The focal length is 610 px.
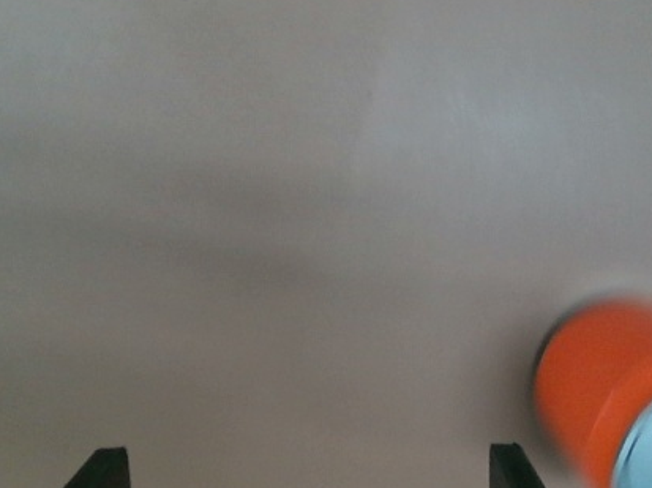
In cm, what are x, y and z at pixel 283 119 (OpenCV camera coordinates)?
(-4.4, -12.9, 63.4)

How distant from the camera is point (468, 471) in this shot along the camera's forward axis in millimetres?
686

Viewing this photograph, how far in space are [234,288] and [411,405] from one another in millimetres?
234

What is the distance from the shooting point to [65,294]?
2.264ft

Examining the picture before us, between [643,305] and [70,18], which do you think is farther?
[70,18]

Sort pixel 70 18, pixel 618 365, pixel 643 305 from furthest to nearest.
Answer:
pixel 70 18, pixel 643 305, pixel 618 365

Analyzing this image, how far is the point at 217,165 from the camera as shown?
649 mm

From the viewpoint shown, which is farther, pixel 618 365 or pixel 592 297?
pixel 592 297

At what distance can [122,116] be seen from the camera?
64.9 cm

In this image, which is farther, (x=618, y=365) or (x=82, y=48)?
(x=82, y=48)

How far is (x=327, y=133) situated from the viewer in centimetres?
63.2

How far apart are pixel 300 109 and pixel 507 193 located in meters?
0.231

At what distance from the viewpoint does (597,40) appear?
0.592 m

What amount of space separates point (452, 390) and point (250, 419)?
0.751ft

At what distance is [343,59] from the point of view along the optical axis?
618mm

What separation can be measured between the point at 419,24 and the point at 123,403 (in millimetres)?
526

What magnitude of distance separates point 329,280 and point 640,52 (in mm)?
392

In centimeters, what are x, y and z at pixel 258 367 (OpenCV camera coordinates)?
(-7.5, 13.7, 68.5)

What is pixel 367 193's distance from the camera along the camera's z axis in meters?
0.640

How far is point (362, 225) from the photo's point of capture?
0.647 metres

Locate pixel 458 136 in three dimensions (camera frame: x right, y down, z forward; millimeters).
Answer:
(137, -110, 621)

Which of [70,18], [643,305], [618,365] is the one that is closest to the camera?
[618,365]

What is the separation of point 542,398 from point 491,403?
0.184 ft
